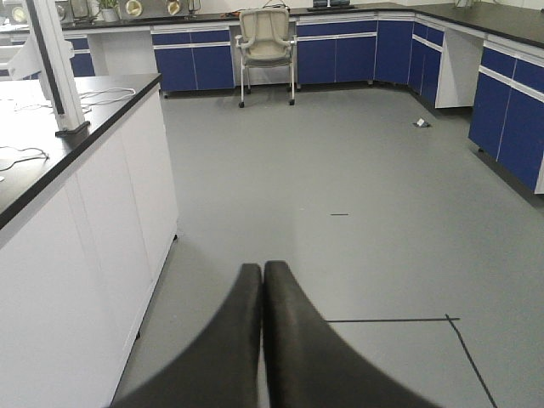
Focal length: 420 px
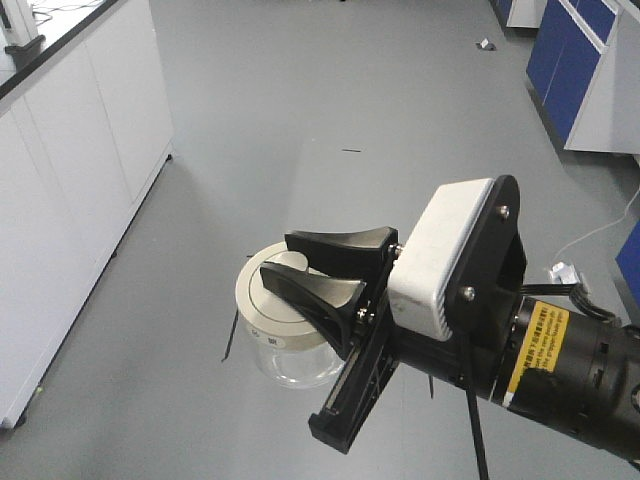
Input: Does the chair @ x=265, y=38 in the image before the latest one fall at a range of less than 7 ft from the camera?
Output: No
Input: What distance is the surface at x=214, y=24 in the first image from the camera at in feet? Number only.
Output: 13.6
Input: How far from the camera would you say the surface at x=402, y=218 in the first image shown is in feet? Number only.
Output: 6.9
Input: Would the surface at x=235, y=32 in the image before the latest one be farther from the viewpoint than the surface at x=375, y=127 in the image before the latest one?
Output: Yes
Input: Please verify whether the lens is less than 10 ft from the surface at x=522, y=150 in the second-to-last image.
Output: Yes
